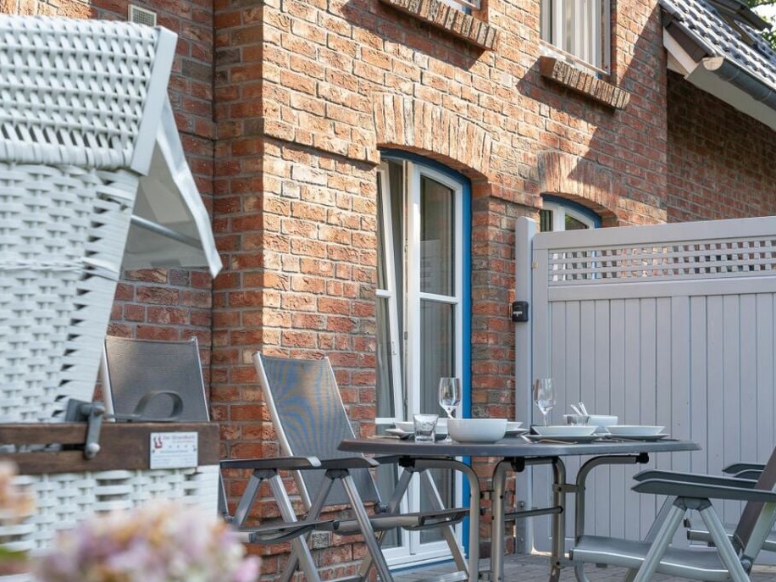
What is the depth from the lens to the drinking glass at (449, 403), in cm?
442.6
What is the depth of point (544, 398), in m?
4.645
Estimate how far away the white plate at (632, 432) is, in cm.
473.8
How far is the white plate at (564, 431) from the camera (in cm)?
436.3
